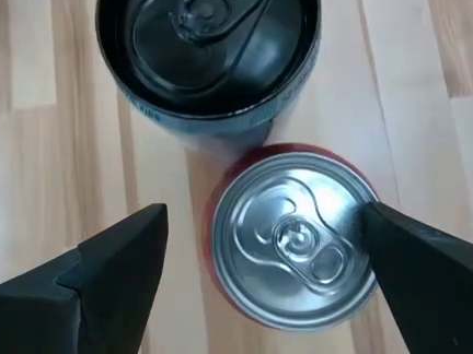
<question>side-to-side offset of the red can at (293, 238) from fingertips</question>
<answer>0.3 inches to the right.</answer>
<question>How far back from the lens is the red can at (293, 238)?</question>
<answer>4.2 inches.</answer>
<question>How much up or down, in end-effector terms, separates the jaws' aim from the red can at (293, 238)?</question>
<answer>0.2 inches down.</answer>
